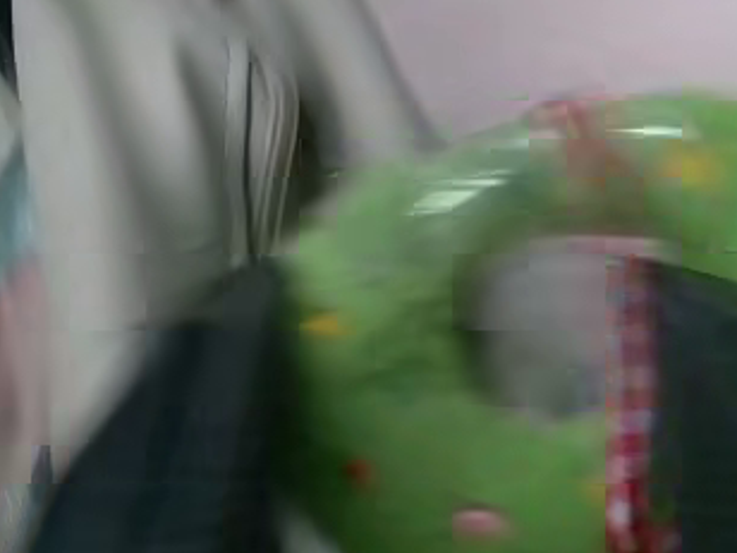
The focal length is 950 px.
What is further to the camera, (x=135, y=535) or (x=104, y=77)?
(x=104, y=77)

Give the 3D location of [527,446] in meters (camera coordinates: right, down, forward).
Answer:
(0.015, 0.016, 0.092)

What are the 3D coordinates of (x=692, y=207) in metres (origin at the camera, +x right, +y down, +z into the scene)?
(0.034, -0.007, 0.100)

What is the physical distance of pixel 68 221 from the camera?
4.34 inches

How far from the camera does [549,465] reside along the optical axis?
0.092 meters

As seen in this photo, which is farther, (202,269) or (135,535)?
(202,269)

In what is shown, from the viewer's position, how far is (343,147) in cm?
13.7

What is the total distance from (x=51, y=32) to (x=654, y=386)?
8.7 centimetres

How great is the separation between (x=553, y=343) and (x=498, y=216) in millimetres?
14

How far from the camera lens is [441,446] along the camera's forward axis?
0.092 meters

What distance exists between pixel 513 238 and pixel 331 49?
5.8 cm

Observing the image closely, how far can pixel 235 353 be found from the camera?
81 mm

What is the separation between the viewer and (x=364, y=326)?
0.301ft

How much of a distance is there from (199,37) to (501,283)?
56 mm

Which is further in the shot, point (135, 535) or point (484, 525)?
point (484, 525)

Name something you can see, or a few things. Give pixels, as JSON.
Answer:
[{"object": "green plush keychain", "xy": [568, 336]}]

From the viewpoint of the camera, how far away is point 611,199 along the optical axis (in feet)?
0.329

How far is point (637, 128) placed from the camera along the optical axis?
3.98 inches
